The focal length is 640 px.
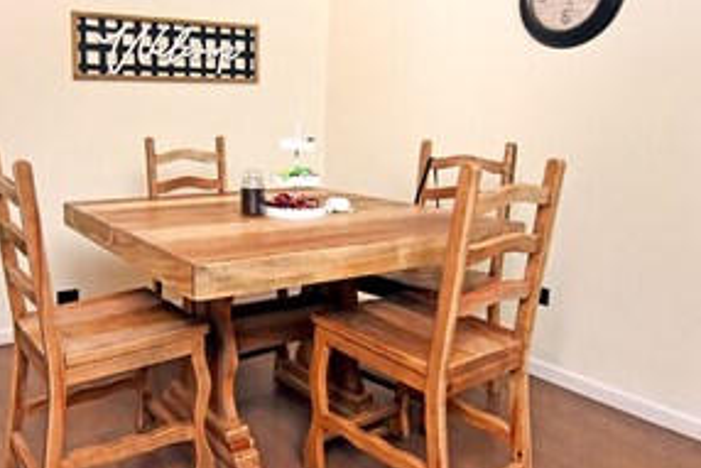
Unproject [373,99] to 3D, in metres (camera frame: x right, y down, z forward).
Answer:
(0.10, -0.80, 3.77)

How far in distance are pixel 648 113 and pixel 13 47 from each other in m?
2.75

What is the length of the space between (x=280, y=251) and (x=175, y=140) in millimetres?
1966

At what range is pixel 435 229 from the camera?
2.14m

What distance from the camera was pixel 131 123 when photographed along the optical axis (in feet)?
10.5

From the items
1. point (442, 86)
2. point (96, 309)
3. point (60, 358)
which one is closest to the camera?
point (60, 358)

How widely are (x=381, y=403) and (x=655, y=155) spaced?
4.76 feet

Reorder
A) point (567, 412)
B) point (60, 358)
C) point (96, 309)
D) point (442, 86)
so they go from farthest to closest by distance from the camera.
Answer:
point (442, 86), point (567, 412), point (96, 309), point (60, 358)

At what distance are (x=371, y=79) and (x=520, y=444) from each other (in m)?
2.30

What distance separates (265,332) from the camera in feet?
7.91

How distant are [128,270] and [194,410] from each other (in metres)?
1.59

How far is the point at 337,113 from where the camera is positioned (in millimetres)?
4013

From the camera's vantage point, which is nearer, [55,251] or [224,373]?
[224,373]

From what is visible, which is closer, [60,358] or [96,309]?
[60,358]

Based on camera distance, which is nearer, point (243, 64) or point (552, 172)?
point (552, 172)

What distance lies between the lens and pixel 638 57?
272cm

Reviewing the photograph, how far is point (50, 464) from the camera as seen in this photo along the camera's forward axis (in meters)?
1.68

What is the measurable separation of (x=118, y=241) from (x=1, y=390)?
1230mm

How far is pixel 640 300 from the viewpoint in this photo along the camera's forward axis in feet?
9.33

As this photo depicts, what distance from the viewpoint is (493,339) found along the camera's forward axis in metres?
2.06

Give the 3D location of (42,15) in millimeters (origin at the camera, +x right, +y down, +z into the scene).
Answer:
(-1488, -1056, 2795)

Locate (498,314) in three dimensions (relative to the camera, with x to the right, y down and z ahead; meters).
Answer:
(0.62, 0.35, 3.05)

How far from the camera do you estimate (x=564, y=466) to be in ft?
7.92
